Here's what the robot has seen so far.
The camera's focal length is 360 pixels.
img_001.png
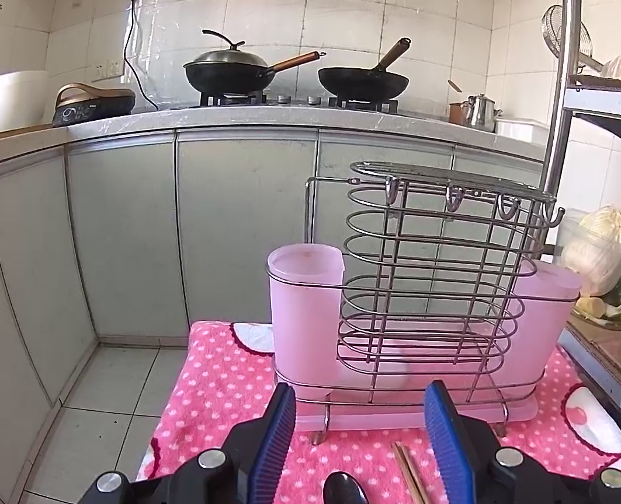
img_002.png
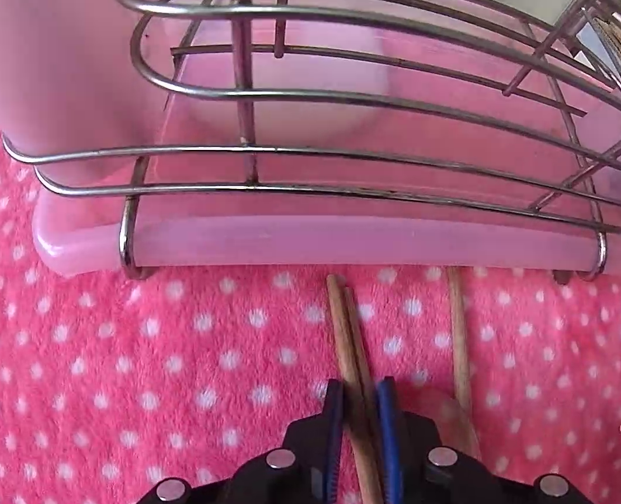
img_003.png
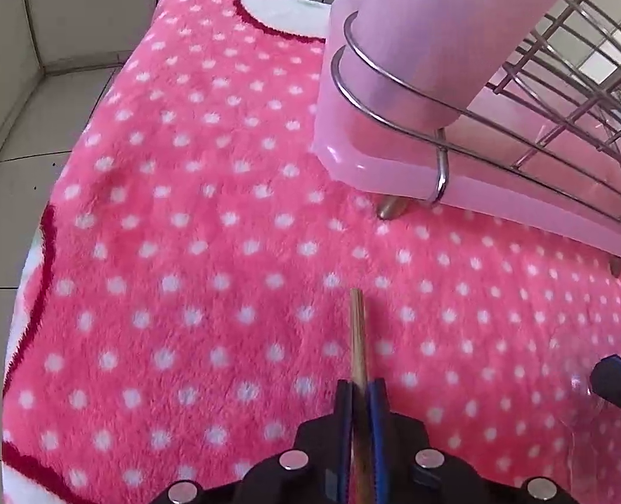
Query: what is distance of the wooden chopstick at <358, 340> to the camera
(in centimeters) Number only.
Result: 13
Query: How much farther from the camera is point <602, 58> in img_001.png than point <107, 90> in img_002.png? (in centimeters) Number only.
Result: 62
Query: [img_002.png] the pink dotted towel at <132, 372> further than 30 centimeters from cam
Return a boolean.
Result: False
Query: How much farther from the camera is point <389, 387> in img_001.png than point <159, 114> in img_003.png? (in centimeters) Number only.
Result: 16
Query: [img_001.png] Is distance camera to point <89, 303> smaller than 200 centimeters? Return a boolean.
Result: True
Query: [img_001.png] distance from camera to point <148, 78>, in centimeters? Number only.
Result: 133
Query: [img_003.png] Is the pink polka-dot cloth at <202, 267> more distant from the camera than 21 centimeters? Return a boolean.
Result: False
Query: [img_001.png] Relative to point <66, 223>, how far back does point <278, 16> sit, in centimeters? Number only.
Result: 34
